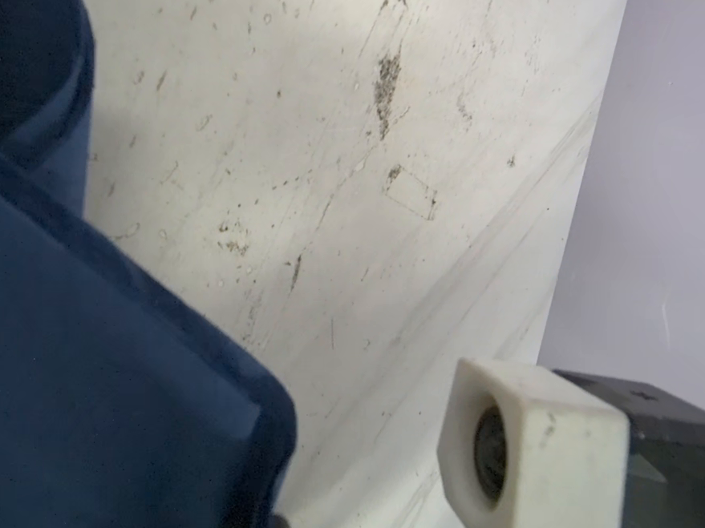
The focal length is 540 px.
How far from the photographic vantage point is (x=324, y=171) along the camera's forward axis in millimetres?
178

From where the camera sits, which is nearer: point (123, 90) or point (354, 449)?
point (123, 90)

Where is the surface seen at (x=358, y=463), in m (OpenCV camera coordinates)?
(0.000, 0.087, 0.262)

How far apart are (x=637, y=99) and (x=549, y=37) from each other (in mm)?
238

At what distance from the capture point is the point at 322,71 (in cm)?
16.3

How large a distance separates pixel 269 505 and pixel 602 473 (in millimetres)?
58

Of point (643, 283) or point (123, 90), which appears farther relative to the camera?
point (643, 283)

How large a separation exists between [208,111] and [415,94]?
0.108 m

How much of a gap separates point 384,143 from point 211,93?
8.9 centimetres

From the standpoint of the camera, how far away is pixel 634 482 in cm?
10.6

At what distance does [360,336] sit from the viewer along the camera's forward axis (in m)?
0.230

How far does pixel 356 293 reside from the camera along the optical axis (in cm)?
21.7

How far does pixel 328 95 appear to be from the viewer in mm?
169

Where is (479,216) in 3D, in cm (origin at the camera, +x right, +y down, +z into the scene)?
(6.5, -2.5, 30.9)

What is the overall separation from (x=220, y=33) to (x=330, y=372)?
0.131 metres

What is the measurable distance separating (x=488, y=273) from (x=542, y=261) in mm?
124

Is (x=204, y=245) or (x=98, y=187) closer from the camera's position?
(x=98, y=187)

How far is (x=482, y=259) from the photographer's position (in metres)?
0.334

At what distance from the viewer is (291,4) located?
0.475 feet

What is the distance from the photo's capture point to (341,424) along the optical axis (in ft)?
0.772

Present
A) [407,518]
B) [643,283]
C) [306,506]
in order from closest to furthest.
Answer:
[306,506] < [407,518] < [643,283]

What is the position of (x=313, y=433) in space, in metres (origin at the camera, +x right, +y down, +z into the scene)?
(-0.017, 0.062, 0.216)

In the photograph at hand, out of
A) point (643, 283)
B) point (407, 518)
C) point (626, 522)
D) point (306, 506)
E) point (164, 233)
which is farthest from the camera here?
point (643, 283)
